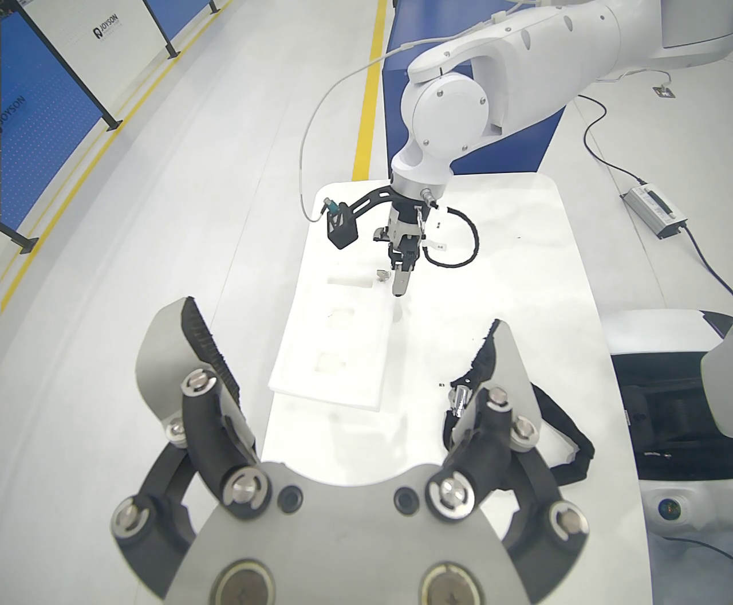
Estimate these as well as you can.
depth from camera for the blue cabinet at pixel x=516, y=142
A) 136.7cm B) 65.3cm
B
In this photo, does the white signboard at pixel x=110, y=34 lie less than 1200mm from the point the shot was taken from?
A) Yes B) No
B
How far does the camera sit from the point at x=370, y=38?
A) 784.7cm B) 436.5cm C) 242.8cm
C
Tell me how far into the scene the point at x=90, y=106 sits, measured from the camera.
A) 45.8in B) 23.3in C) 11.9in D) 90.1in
D
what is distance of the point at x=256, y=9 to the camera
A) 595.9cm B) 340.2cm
B
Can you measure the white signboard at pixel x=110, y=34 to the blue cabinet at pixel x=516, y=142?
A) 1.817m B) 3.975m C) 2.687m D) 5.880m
B
